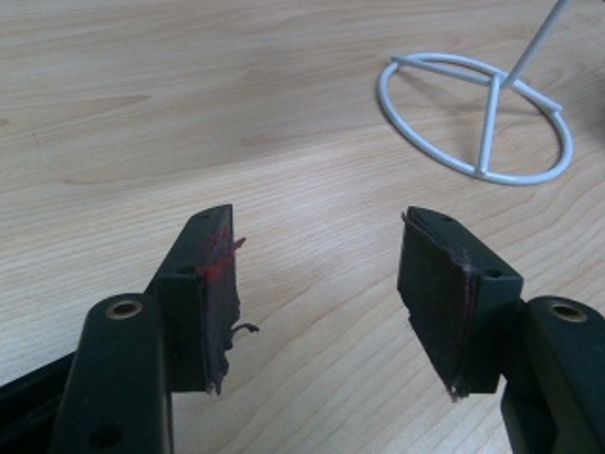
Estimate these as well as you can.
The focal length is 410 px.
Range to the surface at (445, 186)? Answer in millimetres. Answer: 238 millimetres.
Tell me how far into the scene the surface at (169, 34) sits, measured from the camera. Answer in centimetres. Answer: 27.6 centimetres.
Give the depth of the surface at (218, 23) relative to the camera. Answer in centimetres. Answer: 29.8 centimetres.
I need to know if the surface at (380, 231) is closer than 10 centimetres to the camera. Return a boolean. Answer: False
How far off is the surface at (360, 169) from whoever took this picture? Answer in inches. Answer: 9.1 inches.
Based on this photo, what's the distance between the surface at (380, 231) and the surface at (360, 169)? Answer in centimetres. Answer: 4.3 centimetres.
